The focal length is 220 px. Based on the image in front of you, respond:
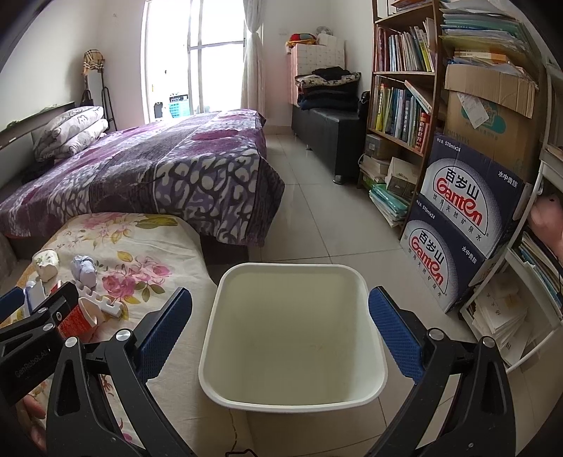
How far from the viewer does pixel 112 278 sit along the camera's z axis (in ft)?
0.981

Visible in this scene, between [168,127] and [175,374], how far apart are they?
4.459 ft

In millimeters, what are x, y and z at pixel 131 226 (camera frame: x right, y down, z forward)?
(-355, -7, 423)

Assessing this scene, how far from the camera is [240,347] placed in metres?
0.364

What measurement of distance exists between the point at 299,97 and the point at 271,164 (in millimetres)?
705

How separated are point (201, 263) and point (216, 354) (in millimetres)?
183

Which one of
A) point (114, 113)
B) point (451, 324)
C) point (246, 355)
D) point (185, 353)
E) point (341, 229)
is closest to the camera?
point (185, 353)

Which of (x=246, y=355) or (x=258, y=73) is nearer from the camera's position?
(x=246, y=355)

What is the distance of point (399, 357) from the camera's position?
0.068 meters

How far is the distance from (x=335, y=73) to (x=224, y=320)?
1.925m

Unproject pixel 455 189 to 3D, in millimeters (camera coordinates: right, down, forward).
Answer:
(518, -120, 487)

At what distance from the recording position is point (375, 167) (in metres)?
0.966

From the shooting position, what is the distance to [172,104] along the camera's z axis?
2.115 m

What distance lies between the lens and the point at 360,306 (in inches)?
11.84

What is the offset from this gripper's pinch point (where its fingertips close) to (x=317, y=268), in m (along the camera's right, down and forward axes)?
(0.057, 0.026, 0.215)

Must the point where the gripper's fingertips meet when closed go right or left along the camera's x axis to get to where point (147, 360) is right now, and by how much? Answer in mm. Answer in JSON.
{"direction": "left", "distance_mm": 51}

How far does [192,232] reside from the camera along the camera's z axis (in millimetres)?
510

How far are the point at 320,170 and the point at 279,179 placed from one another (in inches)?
35.75

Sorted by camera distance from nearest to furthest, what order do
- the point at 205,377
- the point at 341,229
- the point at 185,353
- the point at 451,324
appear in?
the point at 205,377, the point at 185,353, the point at 451,324, the point at 341,229

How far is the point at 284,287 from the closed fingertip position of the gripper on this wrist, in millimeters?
232

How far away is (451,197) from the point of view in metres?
0.507

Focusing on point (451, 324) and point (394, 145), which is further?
point (394, 145)

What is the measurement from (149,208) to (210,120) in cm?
85.9

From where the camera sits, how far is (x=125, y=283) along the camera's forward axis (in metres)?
0.294

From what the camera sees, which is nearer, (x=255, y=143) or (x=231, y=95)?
(x=255, y=143)

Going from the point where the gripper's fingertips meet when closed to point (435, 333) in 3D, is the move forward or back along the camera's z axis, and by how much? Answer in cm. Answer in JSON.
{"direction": "back", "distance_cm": 6.8}

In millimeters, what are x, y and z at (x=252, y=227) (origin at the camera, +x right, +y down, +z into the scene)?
(-77, -4, 563)
